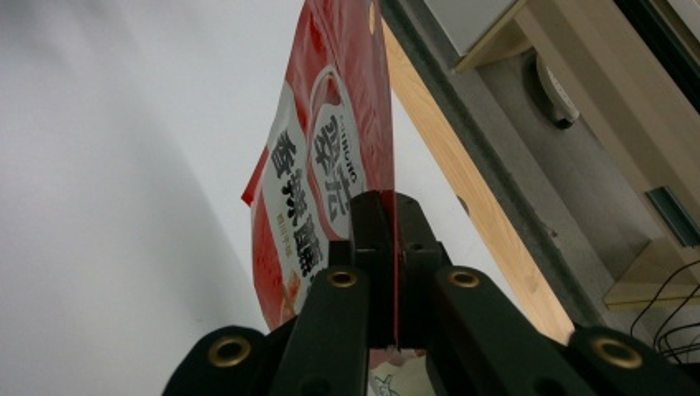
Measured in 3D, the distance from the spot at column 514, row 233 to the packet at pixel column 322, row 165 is 457 millimeters.
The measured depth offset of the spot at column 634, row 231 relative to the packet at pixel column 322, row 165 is 1516 millimeters.
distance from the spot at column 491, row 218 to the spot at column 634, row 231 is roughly 1625 millimeters
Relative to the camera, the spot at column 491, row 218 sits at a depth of 526 millimeters.
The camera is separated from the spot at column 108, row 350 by 281 millimeters.
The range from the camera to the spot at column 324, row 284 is 70 millimeters.
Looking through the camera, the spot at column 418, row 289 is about 79 millimeters away.
